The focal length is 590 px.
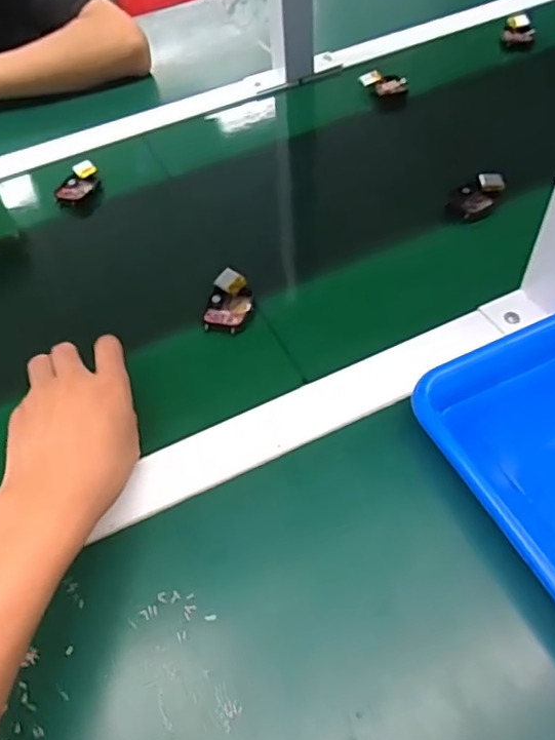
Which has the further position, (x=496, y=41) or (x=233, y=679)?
(x=496, y=41)

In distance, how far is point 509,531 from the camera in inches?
12.88

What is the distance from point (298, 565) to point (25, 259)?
2.862 feet

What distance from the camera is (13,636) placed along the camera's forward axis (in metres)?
0.26

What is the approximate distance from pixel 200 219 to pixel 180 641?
0.59m

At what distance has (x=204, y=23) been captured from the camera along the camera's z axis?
2.747 ft

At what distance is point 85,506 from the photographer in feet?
1.02

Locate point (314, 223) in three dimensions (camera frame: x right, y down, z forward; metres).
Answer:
(0.051, -0.205, 0.816)

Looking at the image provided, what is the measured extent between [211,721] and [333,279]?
0.38m

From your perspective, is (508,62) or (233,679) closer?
(233,679)

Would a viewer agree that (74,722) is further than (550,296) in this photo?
No

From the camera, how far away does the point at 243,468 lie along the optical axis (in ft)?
1.29

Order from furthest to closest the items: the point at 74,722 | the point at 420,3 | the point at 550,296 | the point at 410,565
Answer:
the point at 420,3, the point at 550,296, the point at 410,565, the point at 74,722

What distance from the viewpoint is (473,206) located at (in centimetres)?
53.1

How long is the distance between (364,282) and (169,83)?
0.43m

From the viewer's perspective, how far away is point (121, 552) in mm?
359

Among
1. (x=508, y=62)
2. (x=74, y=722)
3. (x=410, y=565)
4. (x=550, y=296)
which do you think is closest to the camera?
(x=74, y=722)

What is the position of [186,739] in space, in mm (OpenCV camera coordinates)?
(-46, 183, 297)

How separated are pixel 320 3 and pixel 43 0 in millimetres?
605

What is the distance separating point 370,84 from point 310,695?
2.050 ft

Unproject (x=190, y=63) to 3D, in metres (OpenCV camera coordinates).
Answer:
(-0.117, -0.411, 0.772)

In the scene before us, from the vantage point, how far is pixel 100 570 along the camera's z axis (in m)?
0.35

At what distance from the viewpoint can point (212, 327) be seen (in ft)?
1.52
